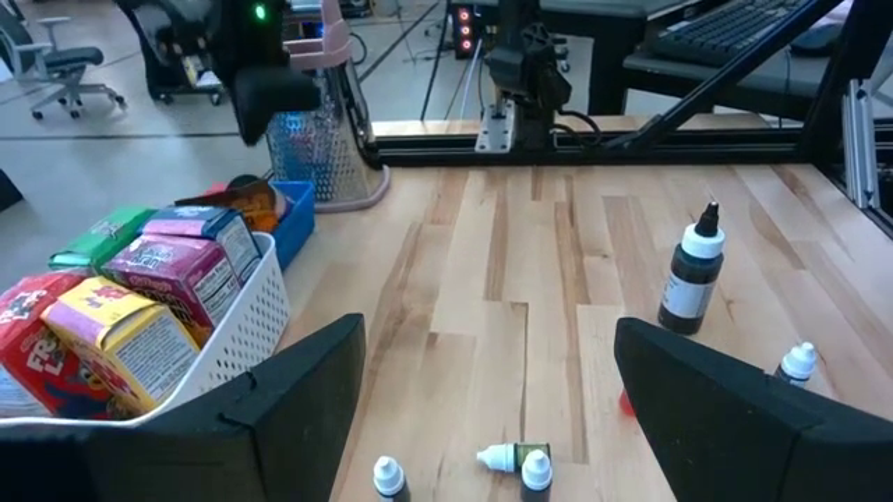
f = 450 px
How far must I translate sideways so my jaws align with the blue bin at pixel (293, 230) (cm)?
18.8 cm left.

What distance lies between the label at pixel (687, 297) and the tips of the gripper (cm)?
30.8 cm.

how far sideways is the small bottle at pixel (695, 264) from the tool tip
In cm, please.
17.5 cm right.

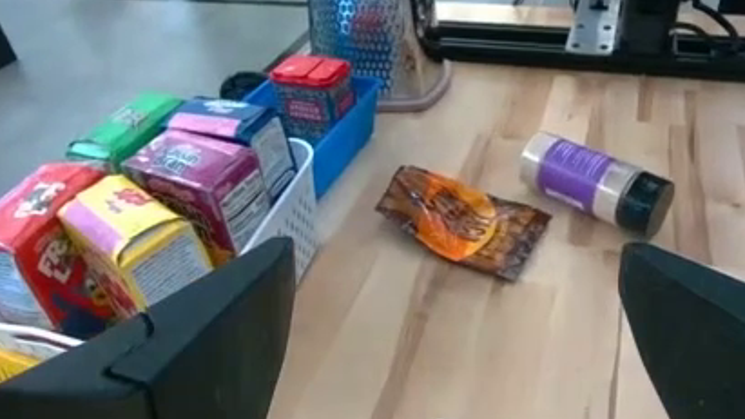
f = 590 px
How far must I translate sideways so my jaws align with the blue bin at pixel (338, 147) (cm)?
7.1 cm left.

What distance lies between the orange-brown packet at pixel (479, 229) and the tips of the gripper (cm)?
34.5 cm.

